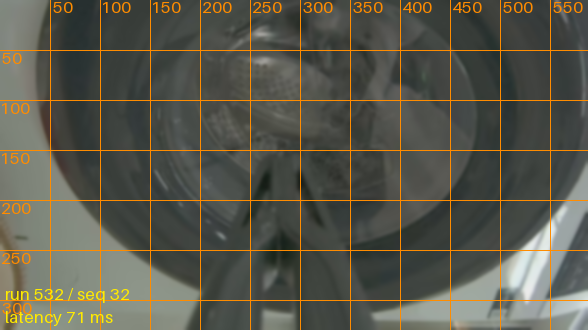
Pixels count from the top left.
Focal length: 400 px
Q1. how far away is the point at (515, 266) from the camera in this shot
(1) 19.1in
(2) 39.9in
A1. 1

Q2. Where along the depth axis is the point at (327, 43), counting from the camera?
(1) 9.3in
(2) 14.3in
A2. 2

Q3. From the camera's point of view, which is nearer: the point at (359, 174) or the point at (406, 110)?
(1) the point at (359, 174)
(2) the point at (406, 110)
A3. 2

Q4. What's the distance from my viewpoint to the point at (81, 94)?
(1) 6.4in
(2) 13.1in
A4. 2

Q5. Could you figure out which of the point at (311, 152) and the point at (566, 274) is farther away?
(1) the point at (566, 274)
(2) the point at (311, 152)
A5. 1

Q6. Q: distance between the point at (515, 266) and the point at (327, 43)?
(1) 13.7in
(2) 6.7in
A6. 1

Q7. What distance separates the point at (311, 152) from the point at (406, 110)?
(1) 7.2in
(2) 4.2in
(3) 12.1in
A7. 2

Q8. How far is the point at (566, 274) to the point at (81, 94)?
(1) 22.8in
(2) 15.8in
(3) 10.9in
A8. 1

